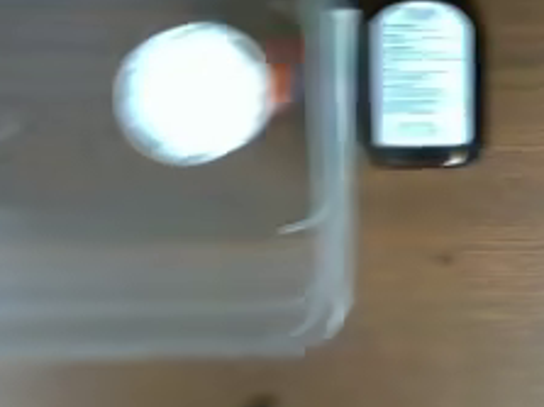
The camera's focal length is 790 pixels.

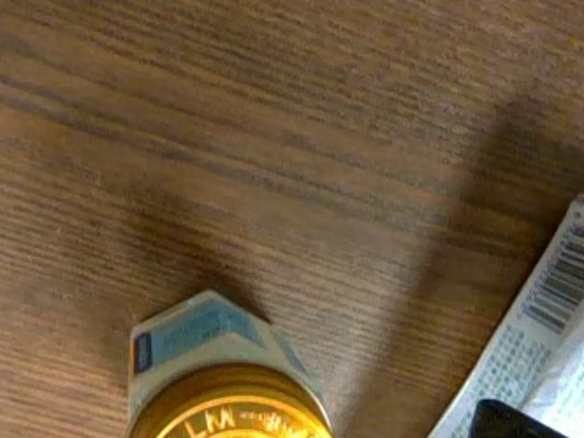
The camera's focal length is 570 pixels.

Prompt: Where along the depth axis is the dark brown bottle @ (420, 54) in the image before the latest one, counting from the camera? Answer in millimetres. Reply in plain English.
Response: Roughly 297 millimetres from the viewpoint.

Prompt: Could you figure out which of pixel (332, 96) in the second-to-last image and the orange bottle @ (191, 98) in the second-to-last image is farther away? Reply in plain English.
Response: That would be pixel (332, 96) in the second-to-last image.

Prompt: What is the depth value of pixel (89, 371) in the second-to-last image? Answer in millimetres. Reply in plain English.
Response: The camera is 399 millimetres from pixel (89, 371) in the second-to-last image.

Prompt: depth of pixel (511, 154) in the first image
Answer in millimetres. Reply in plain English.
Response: Maybe 331 millimetres.

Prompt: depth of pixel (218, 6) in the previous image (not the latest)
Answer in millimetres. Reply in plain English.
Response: Pixel (218, 6) in the previous image (not the latest) sits about 346 millimetres away.

